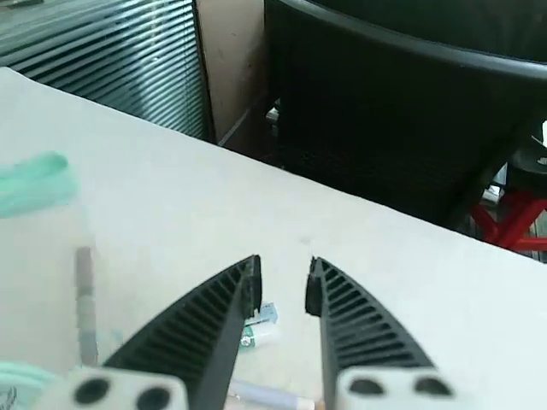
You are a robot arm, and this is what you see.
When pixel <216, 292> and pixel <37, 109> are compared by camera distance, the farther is pixel <37, 109>.
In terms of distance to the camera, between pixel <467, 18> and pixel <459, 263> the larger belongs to pixel <467, 18>.
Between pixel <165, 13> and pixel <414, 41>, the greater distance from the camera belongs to pixel <165, 13>.
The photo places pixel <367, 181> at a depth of 721 millimeters.
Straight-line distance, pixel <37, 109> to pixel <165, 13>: 533 millimeters.
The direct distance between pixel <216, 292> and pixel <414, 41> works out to 452 millimeters.
